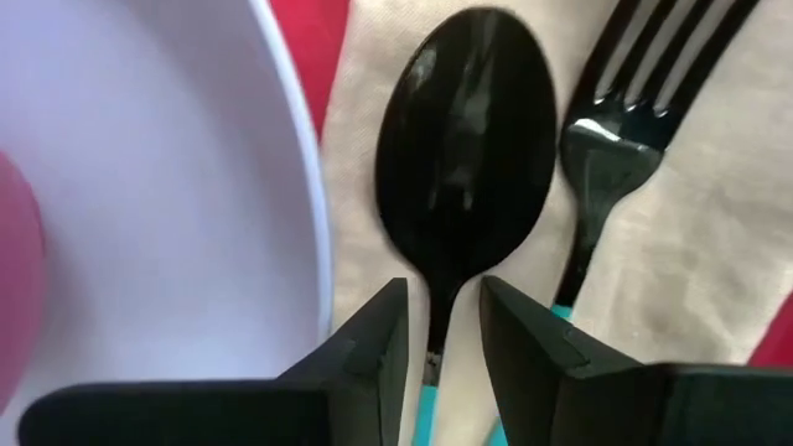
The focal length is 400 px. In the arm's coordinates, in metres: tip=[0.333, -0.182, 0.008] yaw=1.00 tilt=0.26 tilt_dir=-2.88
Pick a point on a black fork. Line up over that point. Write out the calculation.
Black fork: pixel (626, 113)
Going straight down, the gripper lands at: (439, 291)
Offset right in the picture ~ 0.044 m
Offset up in the picture ~ 0.047 m
Picture right, in the arm's axes = (cos(yaw), sin(yaw)) = (cos(1.00), sin(1.00)) = (0.540, 0.841)
Picture up, in the arm's axes = (-sin(yaw), cos(yaw)) = (-0.841, 0.540)
Move = offset right * picture right + offset up * picture up = 0.044 * (0.540, 0.841) + 0.047 * (-0.841, 0.540) = (-0.016, 0.062) m
Target = tip + move = (0.333, -0.182) + (-0.016, 0.062) = (0.317, -0.120) m
Length of the move = sqrt((-0.016)**2 + 0.062**2) = 0.064 m
Lined up before the move (within 0.02 m)? 0.064 >= 0.02, so no
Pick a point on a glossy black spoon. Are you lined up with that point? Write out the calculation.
Glossy black spoon: pixel (467, 149)
Going straight down, the gripper lands at: (439, 291)
Offset right in the picture ~ 0.007 m
Offset up in the picture ~ 0.038 m
Picture right, in the arm's axes = (cos(yaw), sin(yaw)) = (cos(1.00), sin(1.00)) = (0.540, 0.841)
Picture up, in the arm's axes = (-sin(yaw), cos(yaw)) = (-0.841, 0.540)
Move = offset right * picture right + offset up * picture up = 0.007 * (0.540, 0.841) + 0.038 * (-0.841, 0.540) = (-0.028, 0.026) m
Target = tip + move = (0.333, -0.182) + (-0.028, 0.026) = (0.305, -0.156) m
Length of the move = sqrt((-0.028)**2 + 0.026**2) = 0.038 m
Lined up (within 0.02 m)? 0.038 >= 0.02, so no
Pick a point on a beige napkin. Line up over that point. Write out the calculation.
Beige napkin: pixel (694, 249)
Going straight down, the gripper lands at: (439, 291)
Offset right in the picture ~ 0.064 m
Offset up in the picture ~ 0.014 m
Picture right, in the arm's axes = (cos(yaw), sin(yaw)) = (cos(1.00), sin(1.00)) = (0.540, 0.841)
Picture up, in the arm's axes = (-sin(yaw), cos(yaw)) = (-0.841, 0.540)
Move = offset right * picture right + offset up * picture up = 0.064 * (0.540, 0.841) + 0.014 * (-0.841, 0.540) = (0.023, 0.061) m
Target = tip + move = (0.333, -0.182) + (0.023, 0.061) = (0.356, -0.121) m
Length of the move = sqrt(0.023**2 + 0.061**2) = 0.065 m
Lined up before the move (within 0.02 m)? 0.065 >= 0.02, so no
